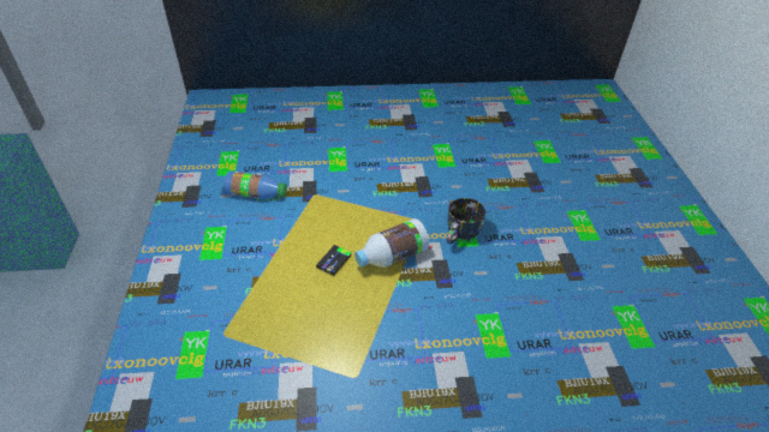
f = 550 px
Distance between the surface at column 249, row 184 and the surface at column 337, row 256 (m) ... 0.263
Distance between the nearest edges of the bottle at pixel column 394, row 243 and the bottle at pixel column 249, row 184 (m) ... 0.234
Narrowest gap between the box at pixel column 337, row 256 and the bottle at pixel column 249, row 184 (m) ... 0.175
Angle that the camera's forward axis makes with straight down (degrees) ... 46
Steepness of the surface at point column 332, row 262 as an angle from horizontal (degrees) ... 1
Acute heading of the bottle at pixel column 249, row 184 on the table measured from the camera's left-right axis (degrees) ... 10
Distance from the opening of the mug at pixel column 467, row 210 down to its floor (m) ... 0.057
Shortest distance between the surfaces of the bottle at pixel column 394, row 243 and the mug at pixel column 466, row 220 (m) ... 0.039
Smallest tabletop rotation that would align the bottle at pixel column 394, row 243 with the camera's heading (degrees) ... 59
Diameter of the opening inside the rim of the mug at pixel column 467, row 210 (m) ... 0.071
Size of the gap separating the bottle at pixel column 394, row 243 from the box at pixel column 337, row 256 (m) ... 0.027
